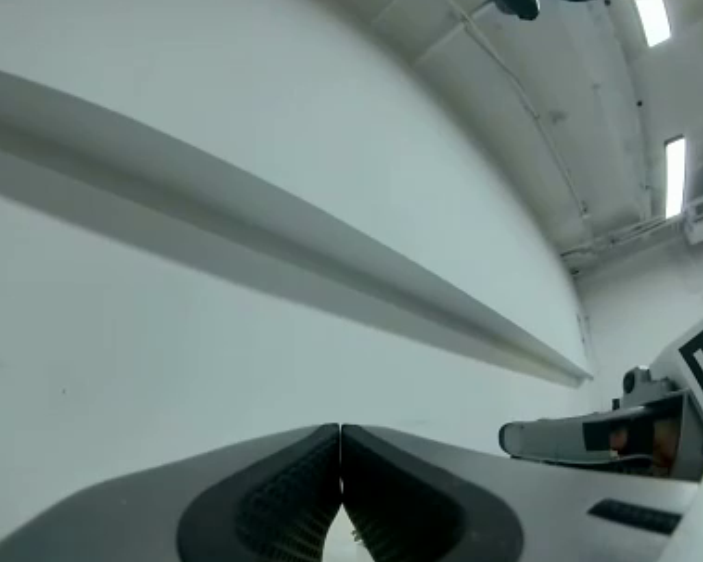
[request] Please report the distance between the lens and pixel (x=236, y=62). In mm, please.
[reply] approx. 565mm
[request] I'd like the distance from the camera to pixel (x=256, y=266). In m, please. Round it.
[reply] approx. 0.63m
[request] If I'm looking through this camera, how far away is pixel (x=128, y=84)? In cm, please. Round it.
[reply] approx. 37cm
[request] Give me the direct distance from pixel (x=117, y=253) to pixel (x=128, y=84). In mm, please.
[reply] approx. 322mm
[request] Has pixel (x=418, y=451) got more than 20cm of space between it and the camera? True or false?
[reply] false
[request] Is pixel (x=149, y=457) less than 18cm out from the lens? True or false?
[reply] false
